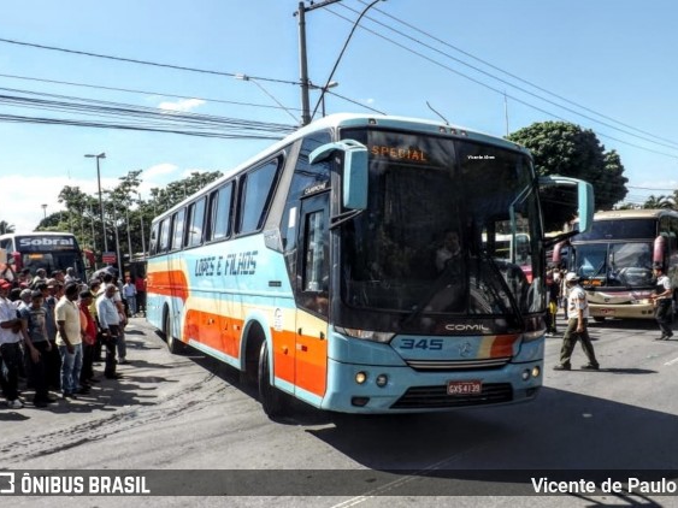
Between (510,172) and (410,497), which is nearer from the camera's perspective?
(410,497)

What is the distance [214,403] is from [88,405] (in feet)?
6.20

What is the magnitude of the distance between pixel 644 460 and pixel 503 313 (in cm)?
186

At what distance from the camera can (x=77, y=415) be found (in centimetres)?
824

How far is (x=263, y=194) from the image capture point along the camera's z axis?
779 cm

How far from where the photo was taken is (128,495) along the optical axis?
513 cm

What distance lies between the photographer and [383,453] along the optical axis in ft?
19.6

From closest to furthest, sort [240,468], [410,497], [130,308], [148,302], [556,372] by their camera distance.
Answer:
[410,497], [240,468], [556,372], [148,302], [130,308]

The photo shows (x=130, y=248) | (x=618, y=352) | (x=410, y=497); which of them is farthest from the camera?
(x=130, y=248)

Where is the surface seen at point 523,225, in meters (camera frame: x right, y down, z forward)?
(1.93, -0.30, 6.29)

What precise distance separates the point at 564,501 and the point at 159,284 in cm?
1257

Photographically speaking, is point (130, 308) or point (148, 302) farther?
point (130, 308)

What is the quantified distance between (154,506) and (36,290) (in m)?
5.69

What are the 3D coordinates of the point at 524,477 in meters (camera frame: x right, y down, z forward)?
(1.59, 1.92, 5.16)

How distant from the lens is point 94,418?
8100 millimetres

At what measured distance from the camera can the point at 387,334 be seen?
214 inches

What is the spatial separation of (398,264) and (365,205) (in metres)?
0.83

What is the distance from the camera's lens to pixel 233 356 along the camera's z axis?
8.63m

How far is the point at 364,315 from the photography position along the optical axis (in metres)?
5.43

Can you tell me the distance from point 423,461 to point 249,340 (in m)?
3.27

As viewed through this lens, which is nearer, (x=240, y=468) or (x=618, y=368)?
(x=240, y=468)

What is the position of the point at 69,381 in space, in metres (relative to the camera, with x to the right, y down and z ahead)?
(-4.11, 1.94, 9.31)

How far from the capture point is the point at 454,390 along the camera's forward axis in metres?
5.59
